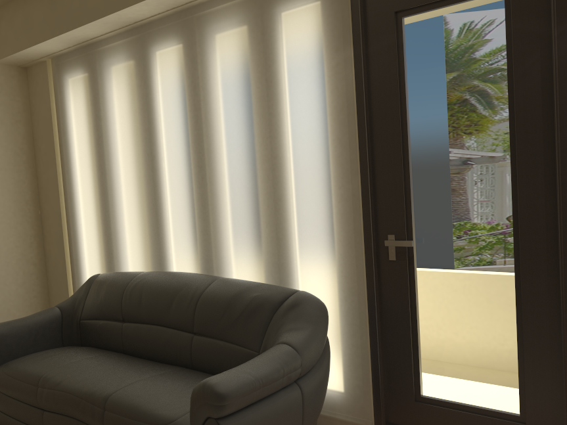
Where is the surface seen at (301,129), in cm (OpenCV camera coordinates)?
(10, -46, 323)

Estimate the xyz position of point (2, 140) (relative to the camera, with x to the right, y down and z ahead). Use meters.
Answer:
(-2.37, -0.61, 4.90)

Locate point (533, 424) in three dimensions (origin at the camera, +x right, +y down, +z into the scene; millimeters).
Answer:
(1121, 948, 2607)

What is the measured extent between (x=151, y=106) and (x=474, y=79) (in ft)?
7.31

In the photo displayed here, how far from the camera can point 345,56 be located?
3022mm

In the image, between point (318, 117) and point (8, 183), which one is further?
point (8, 183)

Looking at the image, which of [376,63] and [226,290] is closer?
[376,63]

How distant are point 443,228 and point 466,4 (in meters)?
1.04

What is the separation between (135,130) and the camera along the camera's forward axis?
13.7 ft

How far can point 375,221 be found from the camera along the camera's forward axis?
3024mm

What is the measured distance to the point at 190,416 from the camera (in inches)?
96.2

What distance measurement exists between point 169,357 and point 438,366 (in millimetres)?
1542

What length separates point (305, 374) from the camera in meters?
2.84

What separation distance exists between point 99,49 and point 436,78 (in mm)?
2667

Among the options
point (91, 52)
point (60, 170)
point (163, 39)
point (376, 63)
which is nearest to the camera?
point (376, 63)

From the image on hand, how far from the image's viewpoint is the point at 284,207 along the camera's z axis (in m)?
3.35

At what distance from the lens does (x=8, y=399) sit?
3.54 m

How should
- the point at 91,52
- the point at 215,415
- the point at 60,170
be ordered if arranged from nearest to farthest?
the point at 215,415 < the point at 91,52 < the point at 60,170

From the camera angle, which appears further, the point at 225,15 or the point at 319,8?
the point at 225,15

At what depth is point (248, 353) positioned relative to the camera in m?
3.02

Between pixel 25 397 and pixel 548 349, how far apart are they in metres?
2.81

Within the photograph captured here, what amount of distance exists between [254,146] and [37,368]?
1.83 metres

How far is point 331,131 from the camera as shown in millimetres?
3112
